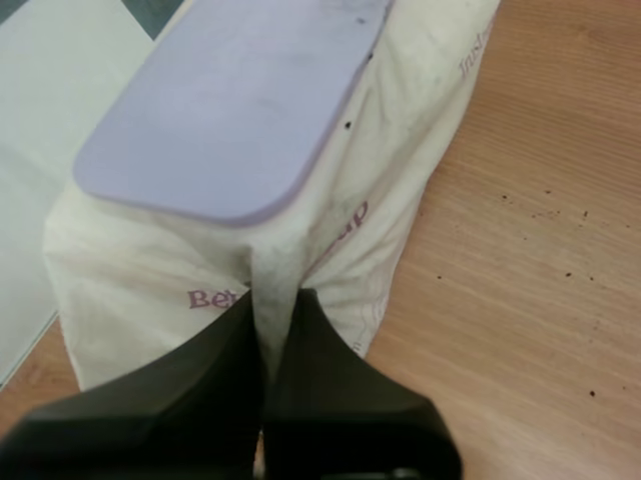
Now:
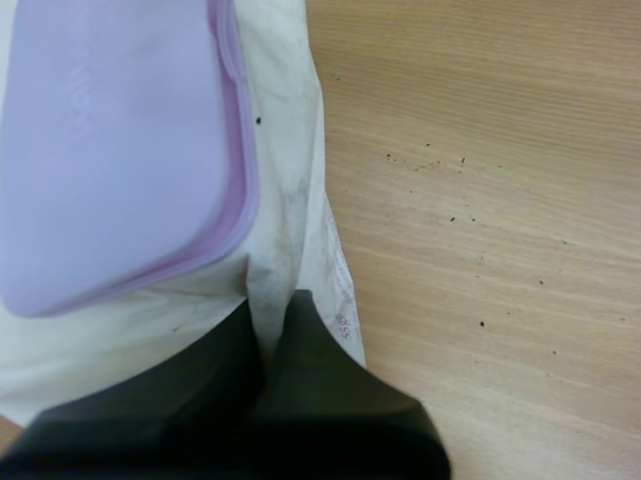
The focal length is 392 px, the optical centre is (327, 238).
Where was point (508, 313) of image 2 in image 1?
[623, 388]
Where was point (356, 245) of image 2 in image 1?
[461, 285]
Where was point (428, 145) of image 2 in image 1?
[548, 192]
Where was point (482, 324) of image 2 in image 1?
[592, 394]
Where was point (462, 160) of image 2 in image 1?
[584, 213]
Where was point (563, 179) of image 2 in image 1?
out of view
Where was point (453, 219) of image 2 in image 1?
[568, 275]
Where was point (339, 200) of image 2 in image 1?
[448, 235]
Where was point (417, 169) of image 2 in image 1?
[533, 215]
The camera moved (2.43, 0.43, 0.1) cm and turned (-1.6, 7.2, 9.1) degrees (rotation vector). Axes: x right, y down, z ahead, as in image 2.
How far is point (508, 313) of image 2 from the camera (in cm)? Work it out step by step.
Same point in image 1: (623, 388)
Lens distortion: small
Without the rotation = (623, 388) rotated by (1.6, -7.2, -9.1) degrees = (567, 323)
Parallax in x = 567 - 508 = 59 px
Pixels from centre = 567 - 327 = 240 px
Depth = (focal length × move right - pixels from centre × move ahead) / parallax = (392 × 2.43 - 240 × 0.1) / 59 = (952.56 - 24) / 59 = 928.56 / 59 = 15.7 cm
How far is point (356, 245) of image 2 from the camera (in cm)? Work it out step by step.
Same point in image 1: (461, 285)
Lens distortion: small
Without the rotation = (461, 285) rotated by (1.6, -7.2, -9.1) degrees = (413, 255)
Parallax in x = 413 - 356 = 57 px
Pixels from centre = 413 - 327 = 86 px
Depth = (focal length × move right - pixels from centre × move ahead) / parallax = (392 × 2.43 - 86 × 0.1) / 57 = (952.56 - 8.6) / 57 = 943.96 / 57 = 16.6 cm
